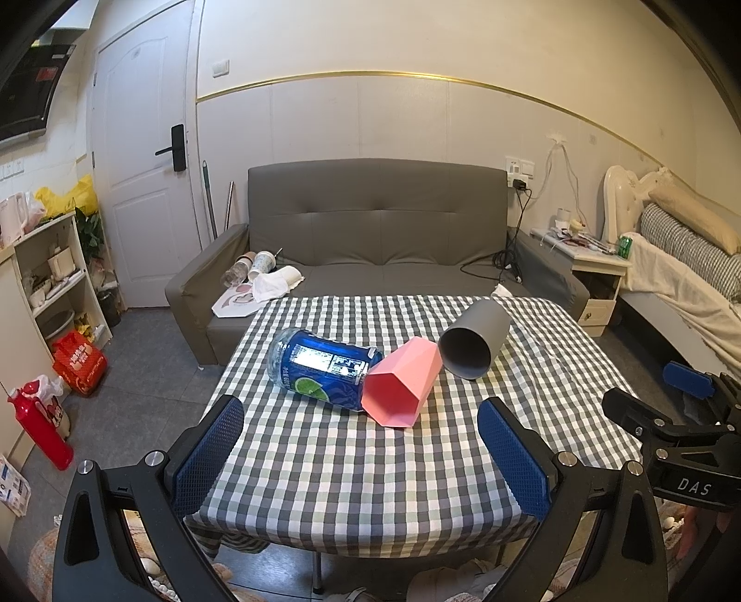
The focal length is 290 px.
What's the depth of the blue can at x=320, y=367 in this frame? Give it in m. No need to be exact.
0.27m.
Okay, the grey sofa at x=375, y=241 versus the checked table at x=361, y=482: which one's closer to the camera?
The checked table.
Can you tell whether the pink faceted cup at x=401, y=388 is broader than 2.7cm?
Yes.
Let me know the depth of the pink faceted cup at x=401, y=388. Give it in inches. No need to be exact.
10in.
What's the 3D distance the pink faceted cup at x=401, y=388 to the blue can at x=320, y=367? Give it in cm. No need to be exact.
8cm.
